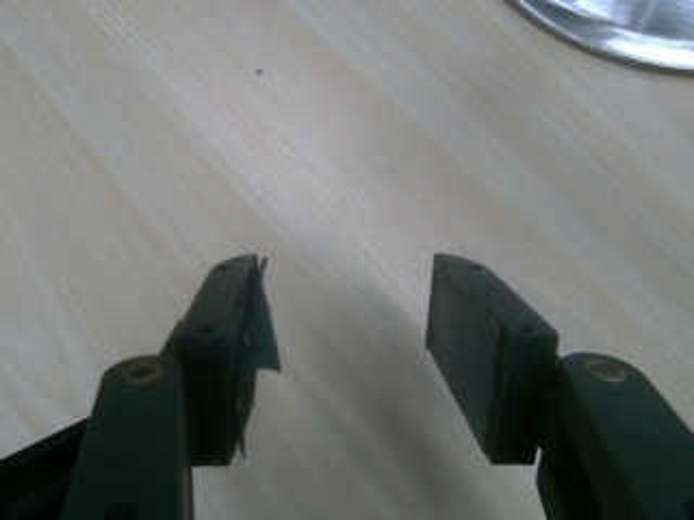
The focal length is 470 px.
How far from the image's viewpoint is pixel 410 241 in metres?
0.144

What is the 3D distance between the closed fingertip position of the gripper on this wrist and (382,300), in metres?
0.030

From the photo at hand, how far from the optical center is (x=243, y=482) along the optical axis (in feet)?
0.416

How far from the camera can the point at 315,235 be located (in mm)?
144

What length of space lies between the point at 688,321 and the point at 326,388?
10.2 cm

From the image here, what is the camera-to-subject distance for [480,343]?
8.1 cm

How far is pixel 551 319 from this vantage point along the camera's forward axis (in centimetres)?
13.9

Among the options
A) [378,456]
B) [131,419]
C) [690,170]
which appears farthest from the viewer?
[690,170]

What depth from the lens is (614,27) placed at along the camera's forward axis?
0.158m

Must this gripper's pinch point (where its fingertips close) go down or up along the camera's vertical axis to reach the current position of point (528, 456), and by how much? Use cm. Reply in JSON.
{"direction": "down", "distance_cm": 2.3}

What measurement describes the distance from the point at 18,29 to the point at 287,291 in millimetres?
142

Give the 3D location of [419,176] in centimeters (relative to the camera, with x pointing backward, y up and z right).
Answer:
(-14.9, 2.6, 2.2)

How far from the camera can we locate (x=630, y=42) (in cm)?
15.7

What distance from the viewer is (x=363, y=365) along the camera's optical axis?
13.5 centimetres

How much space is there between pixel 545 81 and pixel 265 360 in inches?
4.89

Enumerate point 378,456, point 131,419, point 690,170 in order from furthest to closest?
point 690,170, point 378,456, point 131,419

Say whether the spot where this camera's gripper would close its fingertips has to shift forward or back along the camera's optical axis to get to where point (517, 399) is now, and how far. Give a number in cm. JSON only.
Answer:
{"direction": "back", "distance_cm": 3.8}

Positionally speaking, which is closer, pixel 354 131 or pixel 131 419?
pixel 131 419

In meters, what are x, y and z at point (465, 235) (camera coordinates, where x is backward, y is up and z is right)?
(-0.144, 0.007, 0.035)

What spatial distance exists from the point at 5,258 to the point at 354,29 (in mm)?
139

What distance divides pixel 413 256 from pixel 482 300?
61mm

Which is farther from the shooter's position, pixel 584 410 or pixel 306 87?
pixel 306 87

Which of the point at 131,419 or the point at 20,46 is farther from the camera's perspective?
the point at 20,46

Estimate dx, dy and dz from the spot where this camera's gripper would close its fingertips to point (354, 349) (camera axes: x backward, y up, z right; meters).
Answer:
(-0.023, -0.017, 0.004)

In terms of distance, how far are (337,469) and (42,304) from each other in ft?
0.336

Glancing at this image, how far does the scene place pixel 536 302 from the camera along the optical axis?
0.459 feet

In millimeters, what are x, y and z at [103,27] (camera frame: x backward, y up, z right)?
(-162, 85, -88)
